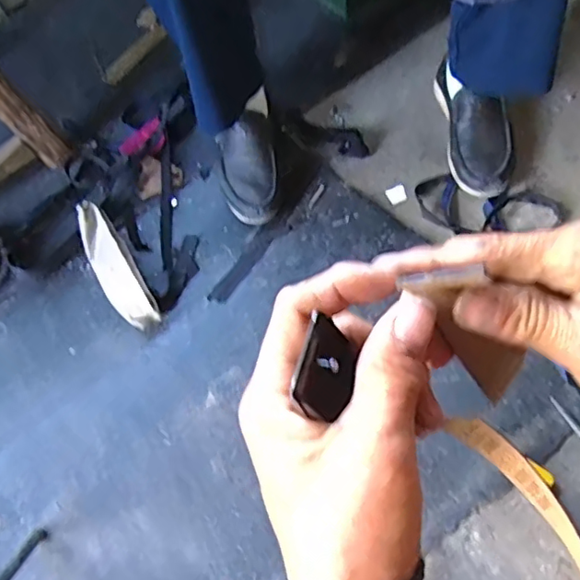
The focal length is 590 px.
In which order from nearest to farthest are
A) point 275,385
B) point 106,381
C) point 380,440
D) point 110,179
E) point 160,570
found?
point 380,440
point 275,385
point 160,570
point 106,381
point 110,179

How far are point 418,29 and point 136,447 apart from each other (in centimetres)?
77.4

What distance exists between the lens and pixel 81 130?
97.3 centimetres

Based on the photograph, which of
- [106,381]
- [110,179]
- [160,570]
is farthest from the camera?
[110,179]

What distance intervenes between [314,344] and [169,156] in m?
0.753

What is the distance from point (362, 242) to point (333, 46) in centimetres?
39.3

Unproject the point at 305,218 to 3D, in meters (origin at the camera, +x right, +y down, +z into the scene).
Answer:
(0.022, -0.106, 0.876)

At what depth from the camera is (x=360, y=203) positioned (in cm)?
87.3

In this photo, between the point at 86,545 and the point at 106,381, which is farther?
the point at 106,381

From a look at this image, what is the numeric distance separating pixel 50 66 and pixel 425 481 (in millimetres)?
903

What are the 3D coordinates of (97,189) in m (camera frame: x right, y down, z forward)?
(-0.294, -0.153, 0.902)

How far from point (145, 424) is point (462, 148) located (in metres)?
0.585

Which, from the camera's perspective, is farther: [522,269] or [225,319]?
[225,319]

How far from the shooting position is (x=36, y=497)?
0.722 meters

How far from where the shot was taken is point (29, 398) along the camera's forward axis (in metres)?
0.780

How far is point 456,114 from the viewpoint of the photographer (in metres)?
0.868

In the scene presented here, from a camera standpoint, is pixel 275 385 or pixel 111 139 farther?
pixel 111 139

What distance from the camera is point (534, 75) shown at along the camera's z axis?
809 mm

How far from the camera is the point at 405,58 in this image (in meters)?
0.974

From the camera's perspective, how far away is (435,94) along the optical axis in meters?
0.933

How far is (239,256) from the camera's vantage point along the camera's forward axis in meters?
0.863

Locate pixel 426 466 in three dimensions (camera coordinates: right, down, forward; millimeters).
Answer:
(161, 208, 698)

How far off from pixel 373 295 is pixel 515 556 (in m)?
0.547
